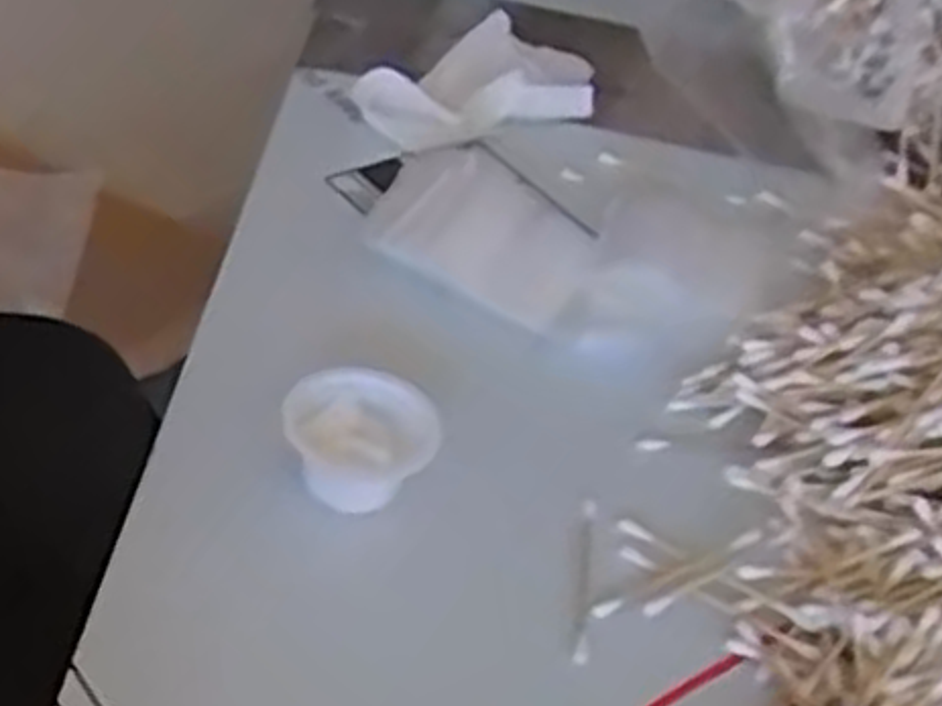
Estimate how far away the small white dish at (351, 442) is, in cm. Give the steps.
Endpoints: (283, 437), (441, 437)
Real span ≈ 5.5 cm
Apparent span = 441 - 283 = 158 px
Focal length ≈ 1350 px
Depth = focal length · real span / apparent span = 1350 · 5.5 / 158 = 47.0 cm
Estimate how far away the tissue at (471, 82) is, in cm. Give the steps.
Endpoints: (352, 105), (585, 61)
Real span ≈ 11.6 cm
Apparent span = √((585 - 352)² + (105 - 61)²) = 237 px
Depth = focal length · real span / apparent span = 1350 · 11.6 / 237 = 66.1 cm
